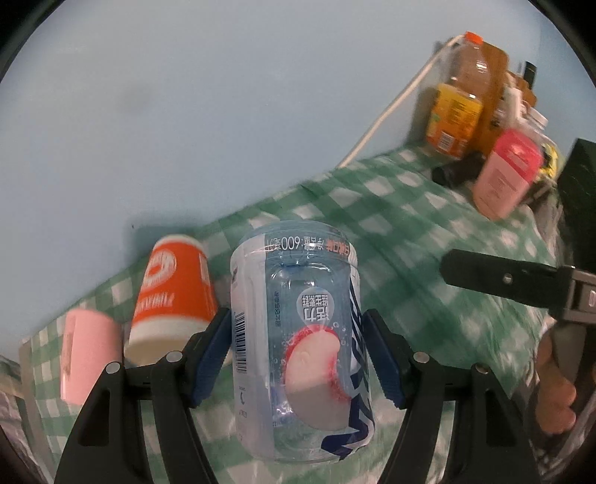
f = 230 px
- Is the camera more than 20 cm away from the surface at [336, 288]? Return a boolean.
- false
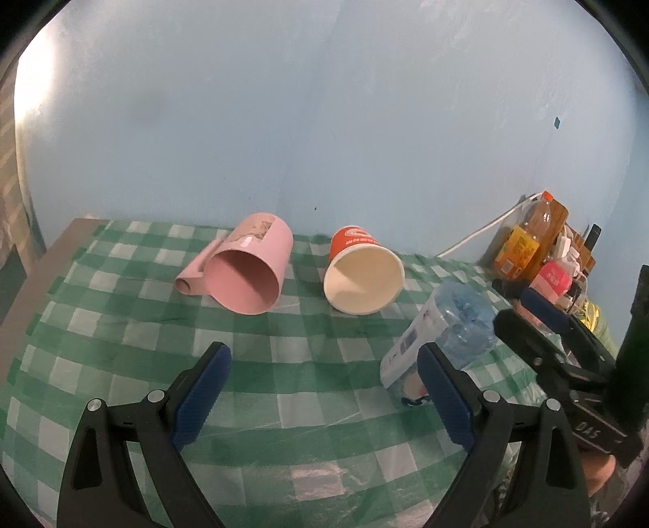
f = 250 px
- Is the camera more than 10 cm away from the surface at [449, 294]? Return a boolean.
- true
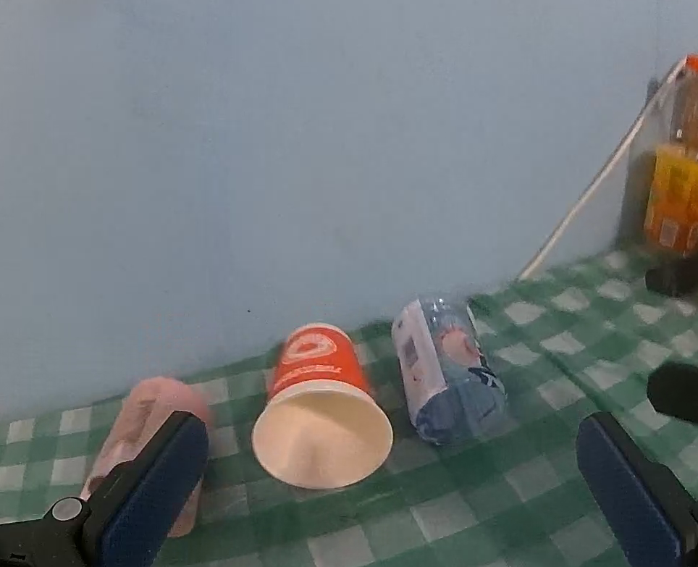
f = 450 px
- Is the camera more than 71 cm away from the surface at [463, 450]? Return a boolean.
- false
